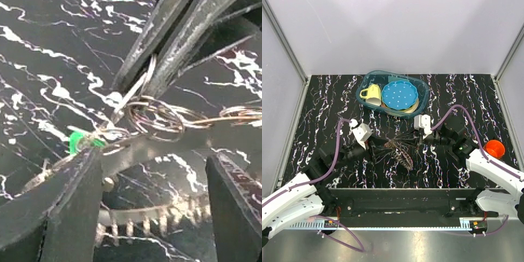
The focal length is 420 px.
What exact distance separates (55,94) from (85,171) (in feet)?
1.21

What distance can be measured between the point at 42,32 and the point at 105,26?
81 millimetres

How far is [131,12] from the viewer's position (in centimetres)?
57.1

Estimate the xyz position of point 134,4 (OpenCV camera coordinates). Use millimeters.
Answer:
(5, -176, 580)

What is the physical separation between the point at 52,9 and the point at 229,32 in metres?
0.42

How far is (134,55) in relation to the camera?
145mm

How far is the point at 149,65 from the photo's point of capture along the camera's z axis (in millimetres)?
145

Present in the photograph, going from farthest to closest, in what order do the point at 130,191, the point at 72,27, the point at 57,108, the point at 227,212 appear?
the point at 72,27 > the point at 57,108 > the point at 130,191 > the point at 227,212

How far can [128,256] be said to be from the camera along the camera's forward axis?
0.39 metres

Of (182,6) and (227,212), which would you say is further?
(182,6)

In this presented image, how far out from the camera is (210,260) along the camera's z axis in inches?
15.49

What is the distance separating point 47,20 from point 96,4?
0.237ft

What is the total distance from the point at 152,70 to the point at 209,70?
0.40 meters

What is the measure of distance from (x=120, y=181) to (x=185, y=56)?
29.0 cm

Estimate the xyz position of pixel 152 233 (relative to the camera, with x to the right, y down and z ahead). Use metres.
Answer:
(0.021, 0.096, 0.401)

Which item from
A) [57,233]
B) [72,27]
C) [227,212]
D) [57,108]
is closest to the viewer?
[57,233]

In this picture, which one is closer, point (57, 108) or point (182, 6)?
point (182, 6)

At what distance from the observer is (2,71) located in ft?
1.60

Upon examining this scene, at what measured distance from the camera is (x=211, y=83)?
1.690 feet

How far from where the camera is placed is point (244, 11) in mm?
159

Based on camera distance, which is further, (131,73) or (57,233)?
(131,73)

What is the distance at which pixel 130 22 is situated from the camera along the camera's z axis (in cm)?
56.1

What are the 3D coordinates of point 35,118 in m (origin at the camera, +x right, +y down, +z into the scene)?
(-0.102, -0.014, 0.459)
